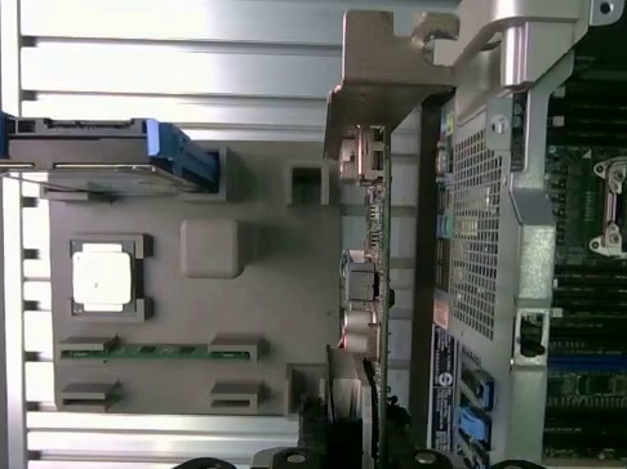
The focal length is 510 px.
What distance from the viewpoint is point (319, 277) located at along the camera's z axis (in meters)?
0.387

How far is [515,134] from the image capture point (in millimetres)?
238

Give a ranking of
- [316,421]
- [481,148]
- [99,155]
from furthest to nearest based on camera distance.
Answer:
1. [481,148]
2. [99,155]
3. [316,421]

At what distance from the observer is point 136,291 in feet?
1.234

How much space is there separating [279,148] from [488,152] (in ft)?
0.548

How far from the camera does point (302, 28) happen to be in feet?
1.281

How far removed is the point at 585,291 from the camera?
36.8 centimetres

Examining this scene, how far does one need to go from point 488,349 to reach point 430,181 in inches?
6.05

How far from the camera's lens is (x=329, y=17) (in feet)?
1.280

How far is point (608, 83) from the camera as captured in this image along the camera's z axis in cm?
36.6

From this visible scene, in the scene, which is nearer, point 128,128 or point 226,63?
point 128,128

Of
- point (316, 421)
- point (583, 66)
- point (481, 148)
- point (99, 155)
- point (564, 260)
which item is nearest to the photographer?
point (316, 421)

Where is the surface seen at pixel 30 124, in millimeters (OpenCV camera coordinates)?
(-129, -50, 237)

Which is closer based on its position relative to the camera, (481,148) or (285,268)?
(481,148)

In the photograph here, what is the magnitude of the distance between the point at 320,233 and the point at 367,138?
249 millimetres

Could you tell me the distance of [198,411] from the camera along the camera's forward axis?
0.388 m

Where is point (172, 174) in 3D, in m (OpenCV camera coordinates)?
(-0.072, -0.030, 0.262)

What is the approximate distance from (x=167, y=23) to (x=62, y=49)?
8.1 centimetres

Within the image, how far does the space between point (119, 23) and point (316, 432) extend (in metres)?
0.368

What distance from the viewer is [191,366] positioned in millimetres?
386

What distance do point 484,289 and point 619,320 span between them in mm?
176

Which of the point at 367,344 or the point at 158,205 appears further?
the point at 158,205

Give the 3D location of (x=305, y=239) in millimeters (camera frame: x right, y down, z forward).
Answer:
(-6, 4, 386)
